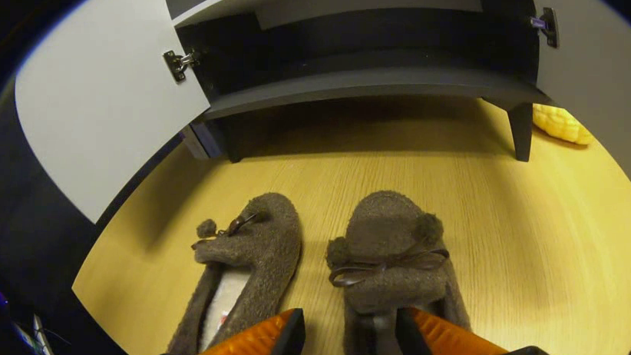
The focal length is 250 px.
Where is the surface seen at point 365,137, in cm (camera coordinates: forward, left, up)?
(36.5, -7.5, 6.9)

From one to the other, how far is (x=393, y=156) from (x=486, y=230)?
0.537 ft

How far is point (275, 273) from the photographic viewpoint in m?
0.184

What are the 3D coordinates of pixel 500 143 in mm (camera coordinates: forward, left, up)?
(277, -259, 65)

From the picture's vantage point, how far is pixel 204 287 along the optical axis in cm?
18.0

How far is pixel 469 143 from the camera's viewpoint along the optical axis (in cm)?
29.3

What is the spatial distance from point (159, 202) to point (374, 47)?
53.7cm

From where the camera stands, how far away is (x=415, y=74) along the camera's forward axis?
0.816 feet

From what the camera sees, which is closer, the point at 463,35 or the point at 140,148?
the point at 140,148

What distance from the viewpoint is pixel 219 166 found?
432 mm

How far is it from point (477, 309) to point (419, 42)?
0.492m

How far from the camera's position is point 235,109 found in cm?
30.6

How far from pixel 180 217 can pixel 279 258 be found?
24.1 centimetres

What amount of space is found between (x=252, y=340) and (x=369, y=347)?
86mm

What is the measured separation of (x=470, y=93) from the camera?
0.203 metres

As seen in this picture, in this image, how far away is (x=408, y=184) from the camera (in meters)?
0.265

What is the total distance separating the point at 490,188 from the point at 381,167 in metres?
0.137

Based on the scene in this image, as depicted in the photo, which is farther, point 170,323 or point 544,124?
point 544,124

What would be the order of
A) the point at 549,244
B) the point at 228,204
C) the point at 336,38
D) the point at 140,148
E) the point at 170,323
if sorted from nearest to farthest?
the point at 549,244
the point at 170,323
the point at 140,148
the point at 228,204
the point at 336,38

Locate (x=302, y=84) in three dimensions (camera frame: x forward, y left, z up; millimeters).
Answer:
(299, 20, 138)

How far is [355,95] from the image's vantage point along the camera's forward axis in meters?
0.250

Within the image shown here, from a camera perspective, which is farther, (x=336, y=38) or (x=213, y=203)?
(x=336, y=38)

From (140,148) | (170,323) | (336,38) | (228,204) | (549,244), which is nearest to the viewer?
(549,244)
